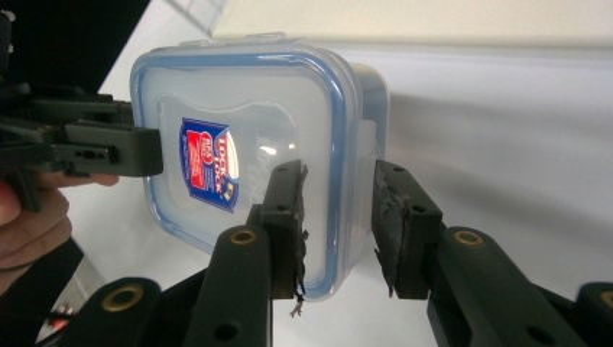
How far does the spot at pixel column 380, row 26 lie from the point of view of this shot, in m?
Around 0.20 metres.

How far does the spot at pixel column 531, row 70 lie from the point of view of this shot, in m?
Around 0.16 metres.

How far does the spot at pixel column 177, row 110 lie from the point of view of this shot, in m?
Around 0.14 metres.

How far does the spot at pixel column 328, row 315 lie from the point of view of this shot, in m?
Around 0.17 metres.

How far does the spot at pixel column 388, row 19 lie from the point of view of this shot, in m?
Around 0.20 metres.

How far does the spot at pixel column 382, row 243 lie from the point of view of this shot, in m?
Around 0.09 metres.

